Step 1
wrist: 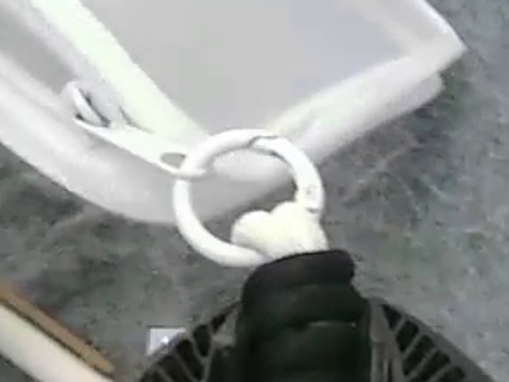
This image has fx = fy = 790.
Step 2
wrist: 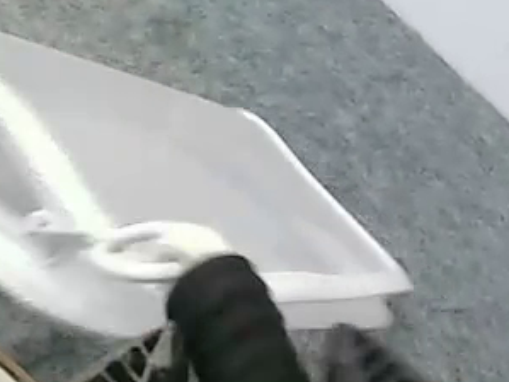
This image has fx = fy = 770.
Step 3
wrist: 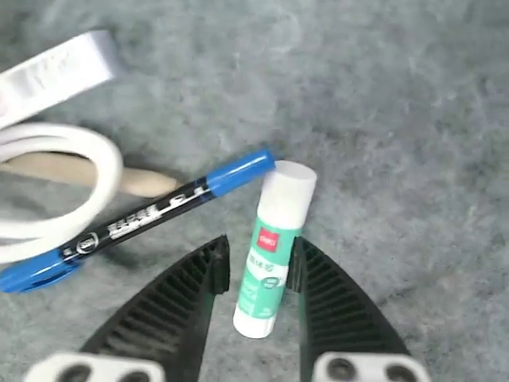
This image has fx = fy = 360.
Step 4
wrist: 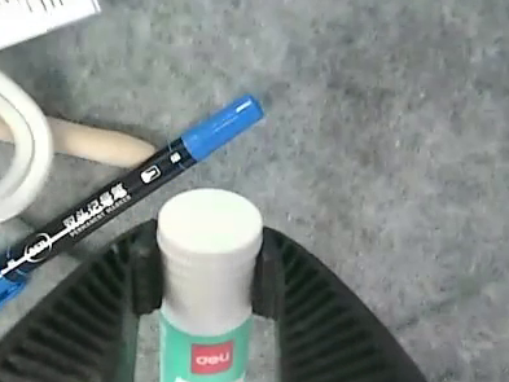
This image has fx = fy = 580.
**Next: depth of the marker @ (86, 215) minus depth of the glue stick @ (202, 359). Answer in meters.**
0.068 m.

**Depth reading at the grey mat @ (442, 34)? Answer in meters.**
0.186 m.

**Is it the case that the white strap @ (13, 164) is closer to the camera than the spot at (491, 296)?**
Yes.

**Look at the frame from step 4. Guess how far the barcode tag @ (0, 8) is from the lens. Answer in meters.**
0.170 m.

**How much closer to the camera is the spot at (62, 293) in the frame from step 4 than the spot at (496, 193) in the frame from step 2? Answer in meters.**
0.375 m.

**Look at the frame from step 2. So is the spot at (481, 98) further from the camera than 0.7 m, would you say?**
No.

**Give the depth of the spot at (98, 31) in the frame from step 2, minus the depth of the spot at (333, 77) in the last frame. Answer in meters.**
0.235 m.

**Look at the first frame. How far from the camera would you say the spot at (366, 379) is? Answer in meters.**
0.123 m.

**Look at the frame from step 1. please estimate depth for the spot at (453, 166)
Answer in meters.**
0.324 m.

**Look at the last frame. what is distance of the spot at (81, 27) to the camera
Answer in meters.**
0.182 m.

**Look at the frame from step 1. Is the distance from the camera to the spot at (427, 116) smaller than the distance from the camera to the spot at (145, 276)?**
No.

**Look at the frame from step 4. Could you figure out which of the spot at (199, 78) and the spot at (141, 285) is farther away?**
The spot at (199, 78).

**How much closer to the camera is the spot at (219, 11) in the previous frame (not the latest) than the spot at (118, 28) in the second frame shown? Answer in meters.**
0.304 m.

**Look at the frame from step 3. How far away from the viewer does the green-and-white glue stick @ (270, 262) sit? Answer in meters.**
0.150 m.

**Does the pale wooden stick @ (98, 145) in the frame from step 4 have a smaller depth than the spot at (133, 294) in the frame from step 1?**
Yes.

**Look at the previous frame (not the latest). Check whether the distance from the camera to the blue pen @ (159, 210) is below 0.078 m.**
No.

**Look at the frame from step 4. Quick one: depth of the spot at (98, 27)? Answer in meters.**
0.182 m.

